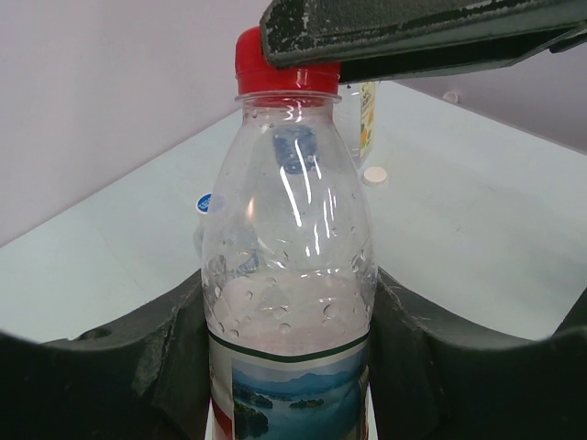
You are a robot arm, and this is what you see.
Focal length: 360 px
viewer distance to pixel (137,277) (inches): 21.3
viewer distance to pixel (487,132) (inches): 25.7
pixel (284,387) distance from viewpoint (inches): 3.8
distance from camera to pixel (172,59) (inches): 26.1
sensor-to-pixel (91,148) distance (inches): 25.6
